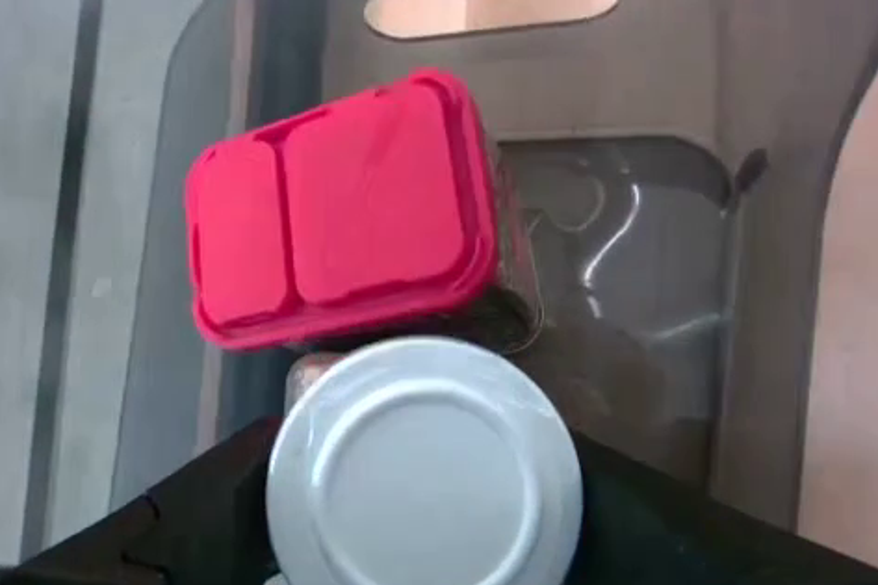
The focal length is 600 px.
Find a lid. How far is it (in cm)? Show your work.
Location: (426, 500)
Edges: (268, 501), (581, 501)
Size in the image = 581 − 268 = 313 px
Physical size ≈ 4.5 cm
Depth = focal length × physical size / size in the image = 600 × 4.5 / 313 = 8.6 cm
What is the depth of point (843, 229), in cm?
15.2
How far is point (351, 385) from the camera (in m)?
0.09
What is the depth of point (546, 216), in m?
0.18
